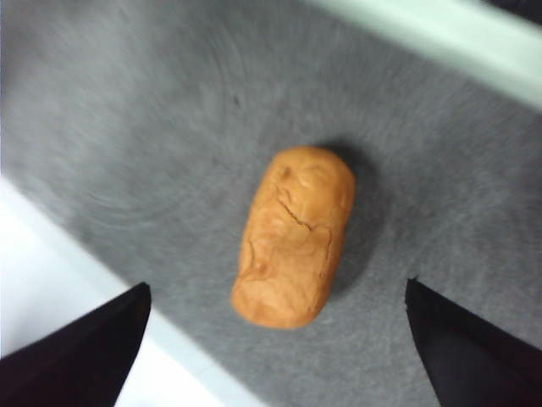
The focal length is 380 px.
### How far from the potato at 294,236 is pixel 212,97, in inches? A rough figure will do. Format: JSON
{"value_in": 5}

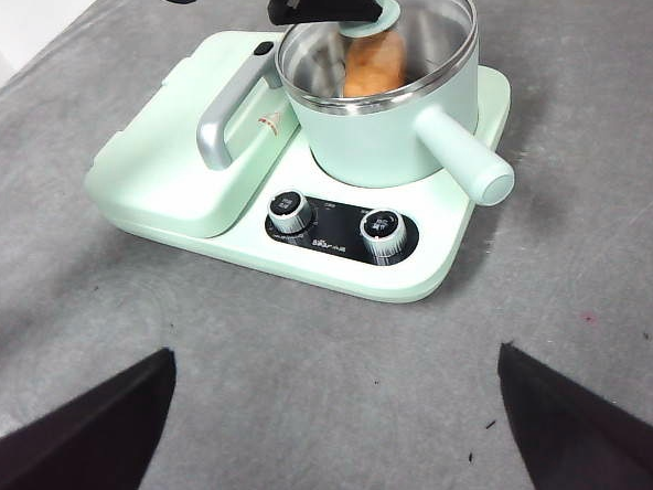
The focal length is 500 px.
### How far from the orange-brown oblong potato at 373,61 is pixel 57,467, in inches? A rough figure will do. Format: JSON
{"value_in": 14}

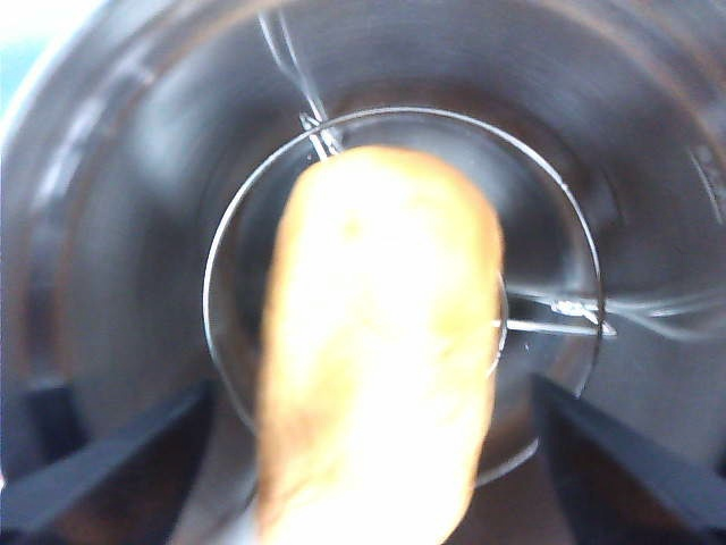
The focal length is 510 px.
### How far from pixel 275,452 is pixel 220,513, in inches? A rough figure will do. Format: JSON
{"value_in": 3}

